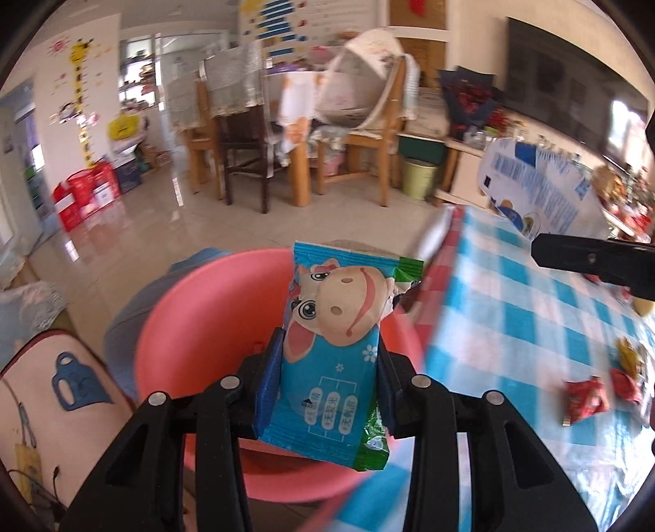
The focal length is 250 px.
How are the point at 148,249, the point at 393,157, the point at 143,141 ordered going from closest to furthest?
the point at 148,249 → the point at 393,157 → the point at 143,141

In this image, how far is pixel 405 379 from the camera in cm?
8.1

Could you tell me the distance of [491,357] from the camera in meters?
0.204

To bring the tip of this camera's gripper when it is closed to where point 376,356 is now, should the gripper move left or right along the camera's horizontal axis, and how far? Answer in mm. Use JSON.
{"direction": "right", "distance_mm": 19}

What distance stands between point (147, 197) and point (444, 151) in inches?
94.92

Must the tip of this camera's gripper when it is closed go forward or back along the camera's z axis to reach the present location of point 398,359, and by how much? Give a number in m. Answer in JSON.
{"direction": "back", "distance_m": 0.038}

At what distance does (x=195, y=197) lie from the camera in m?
1.647

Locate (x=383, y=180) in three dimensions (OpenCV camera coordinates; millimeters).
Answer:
(309, -509, 1340)

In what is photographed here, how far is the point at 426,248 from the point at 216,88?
1249 millimetres

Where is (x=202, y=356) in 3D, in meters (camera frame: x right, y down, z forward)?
(-0.133, 0.090, 0.229)

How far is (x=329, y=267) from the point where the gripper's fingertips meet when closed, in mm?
37

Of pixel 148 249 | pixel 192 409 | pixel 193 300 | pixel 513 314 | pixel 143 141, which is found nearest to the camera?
pixel 192 409

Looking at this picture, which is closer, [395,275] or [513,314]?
[395,275]

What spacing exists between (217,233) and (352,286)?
130.7 centimetres

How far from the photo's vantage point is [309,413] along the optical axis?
9.0 cm

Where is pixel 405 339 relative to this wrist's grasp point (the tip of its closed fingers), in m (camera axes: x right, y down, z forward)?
(0.055, 0.014, 0.040)

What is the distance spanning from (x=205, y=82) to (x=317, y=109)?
630 mm

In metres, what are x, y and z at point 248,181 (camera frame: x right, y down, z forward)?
(-0.595, -0.666, 1.722)

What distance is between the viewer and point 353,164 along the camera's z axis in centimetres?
183.5

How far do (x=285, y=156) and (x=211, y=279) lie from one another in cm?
116.9

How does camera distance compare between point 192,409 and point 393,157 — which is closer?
point 192,409

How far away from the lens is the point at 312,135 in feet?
4.201

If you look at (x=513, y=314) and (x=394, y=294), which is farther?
(x=513, y=314)

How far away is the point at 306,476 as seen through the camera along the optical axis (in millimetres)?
98

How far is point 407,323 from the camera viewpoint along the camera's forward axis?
0.185 meters

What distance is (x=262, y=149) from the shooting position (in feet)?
3.721

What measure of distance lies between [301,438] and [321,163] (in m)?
1.522
